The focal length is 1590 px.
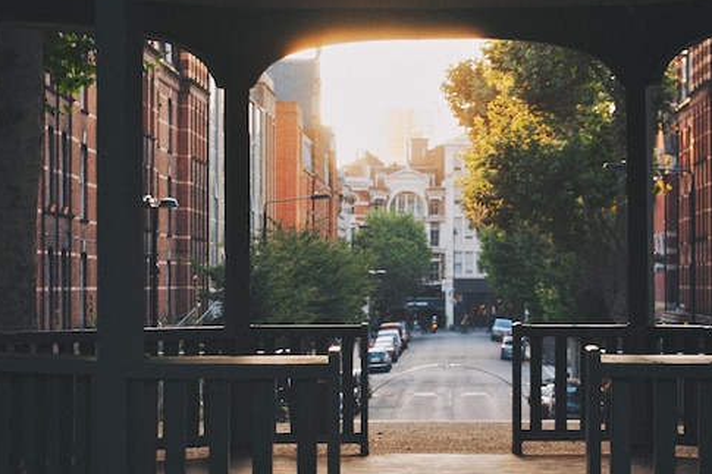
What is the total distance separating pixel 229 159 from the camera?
12847mm

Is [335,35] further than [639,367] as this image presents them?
Yes

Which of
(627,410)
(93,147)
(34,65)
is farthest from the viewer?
(93,147)

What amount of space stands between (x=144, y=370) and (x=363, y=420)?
16.3 ft

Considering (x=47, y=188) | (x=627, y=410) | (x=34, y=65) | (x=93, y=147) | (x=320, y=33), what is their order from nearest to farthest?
(x=627, y=410), (x=320, y=33), (x=34, y=65), (x=47, y=188), (x=93, y=147)

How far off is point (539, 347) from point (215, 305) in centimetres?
4855

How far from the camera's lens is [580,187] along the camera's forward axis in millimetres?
50909

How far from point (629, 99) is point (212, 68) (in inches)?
135

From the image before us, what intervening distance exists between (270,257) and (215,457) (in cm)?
5056

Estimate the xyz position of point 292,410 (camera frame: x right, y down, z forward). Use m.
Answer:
(-0.37, 1.02, 9.37)

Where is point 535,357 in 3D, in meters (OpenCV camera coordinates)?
(1.49, 1.00, 13.25)

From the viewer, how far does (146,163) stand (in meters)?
65.6

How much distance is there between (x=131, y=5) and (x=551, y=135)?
4564cm

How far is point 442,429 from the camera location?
16.7 metres

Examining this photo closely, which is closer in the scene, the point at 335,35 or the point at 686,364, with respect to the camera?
the point at 686,364

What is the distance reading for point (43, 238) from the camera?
157 feet

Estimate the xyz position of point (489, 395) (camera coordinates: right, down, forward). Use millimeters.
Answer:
(6159, 7310, 73346)

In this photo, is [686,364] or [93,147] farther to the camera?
[93,147]

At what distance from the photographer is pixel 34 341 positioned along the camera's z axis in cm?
1232

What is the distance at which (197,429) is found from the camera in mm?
12776

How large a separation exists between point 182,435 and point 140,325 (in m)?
0.59

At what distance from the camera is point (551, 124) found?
52667mm

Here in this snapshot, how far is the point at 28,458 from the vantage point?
8.36 meters
